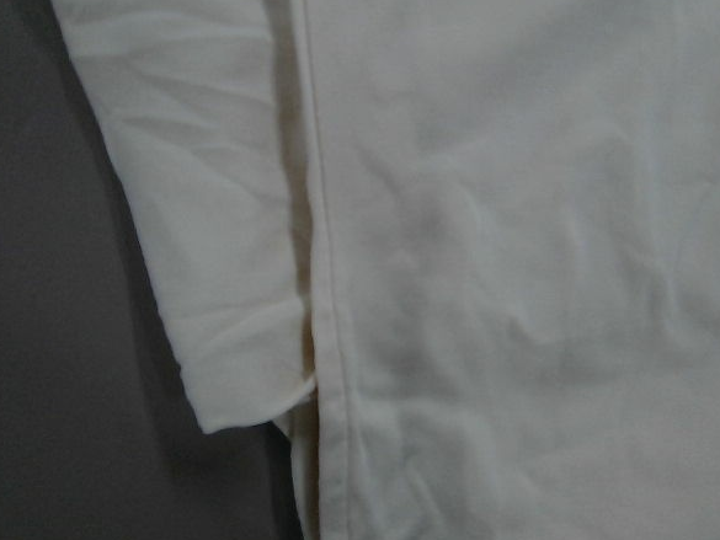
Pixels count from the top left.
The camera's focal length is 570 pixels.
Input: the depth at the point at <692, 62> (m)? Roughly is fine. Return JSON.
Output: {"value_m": 0.18}
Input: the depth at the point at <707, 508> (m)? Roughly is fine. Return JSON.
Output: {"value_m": 0.17}
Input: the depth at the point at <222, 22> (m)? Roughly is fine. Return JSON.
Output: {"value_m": 0.15}
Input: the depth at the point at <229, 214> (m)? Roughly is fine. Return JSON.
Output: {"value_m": 0.15}
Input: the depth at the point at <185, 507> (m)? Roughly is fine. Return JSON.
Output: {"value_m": 0.14}
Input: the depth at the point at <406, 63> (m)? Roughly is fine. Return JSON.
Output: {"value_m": 0.16}
